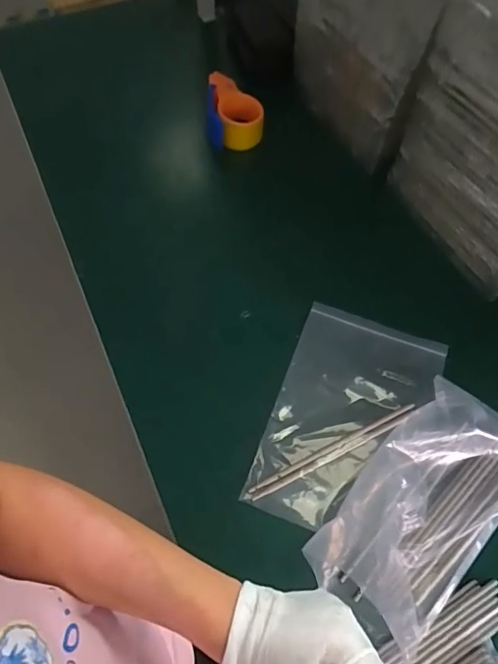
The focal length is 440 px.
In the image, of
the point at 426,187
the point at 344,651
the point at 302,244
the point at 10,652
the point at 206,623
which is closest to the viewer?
the point at 10,652

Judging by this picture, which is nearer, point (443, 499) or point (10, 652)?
point (10, 652)

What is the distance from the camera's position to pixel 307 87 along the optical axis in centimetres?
75.2

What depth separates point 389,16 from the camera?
0.591 metres

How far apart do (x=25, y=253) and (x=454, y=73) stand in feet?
5.620

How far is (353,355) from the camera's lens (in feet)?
2.003

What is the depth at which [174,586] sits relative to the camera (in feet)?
0.926

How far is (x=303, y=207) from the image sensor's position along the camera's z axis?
987 mm

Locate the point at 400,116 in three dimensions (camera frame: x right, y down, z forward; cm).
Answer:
(21.9, -31.1, 63.6)

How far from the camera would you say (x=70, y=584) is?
11.03 inches

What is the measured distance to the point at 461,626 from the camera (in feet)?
1.485

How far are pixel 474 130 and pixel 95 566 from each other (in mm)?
604

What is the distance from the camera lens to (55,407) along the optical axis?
1.638 m

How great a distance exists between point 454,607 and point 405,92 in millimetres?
634

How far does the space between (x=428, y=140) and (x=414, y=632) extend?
2.022 ft

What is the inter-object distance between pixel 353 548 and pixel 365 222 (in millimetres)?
715

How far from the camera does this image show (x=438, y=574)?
468 mm

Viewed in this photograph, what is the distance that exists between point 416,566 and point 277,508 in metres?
0.161

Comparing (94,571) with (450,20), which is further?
(450,20)

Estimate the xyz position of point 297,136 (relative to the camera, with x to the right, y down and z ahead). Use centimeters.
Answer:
(9.1, -36.9, 83.2)

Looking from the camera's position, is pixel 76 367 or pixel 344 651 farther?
pixel 76 367

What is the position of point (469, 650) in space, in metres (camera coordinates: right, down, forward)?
(0.225, 0.326, 0.441)

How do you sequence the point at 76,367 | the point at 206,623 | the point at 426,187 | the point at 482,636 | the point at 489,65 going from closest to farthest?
the point at 206,623 < the point at 482,636 < the point at 489,65 < the point at 426,187 < the point at 76,367
